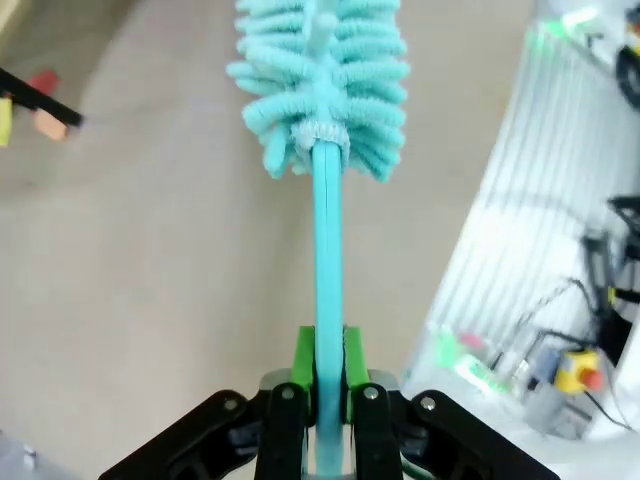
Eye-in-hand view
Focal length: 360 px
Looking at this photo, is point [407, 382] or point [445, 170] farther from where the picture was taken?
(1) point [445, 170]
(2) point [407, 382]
2
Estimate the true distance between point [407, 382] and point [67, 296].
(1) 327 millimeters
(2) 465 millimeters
2
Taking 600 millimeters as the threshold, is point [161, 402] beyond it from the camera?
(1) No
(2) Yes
1
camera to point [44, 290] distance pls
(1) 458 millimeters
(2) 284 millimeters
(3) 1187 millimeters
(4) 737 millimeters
2
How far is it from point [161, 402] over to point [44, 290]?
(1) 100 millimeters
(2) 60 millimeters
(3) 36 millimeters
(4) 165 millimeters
4
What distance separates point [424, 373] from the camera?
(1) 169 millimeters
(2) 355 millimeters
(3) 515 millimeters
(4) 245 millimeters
3
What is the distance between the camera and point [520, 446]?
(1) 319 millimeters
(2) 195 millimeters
1
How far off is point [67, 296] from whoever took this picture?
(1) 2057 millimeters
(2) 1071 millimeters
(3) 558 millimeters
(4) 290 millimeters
4
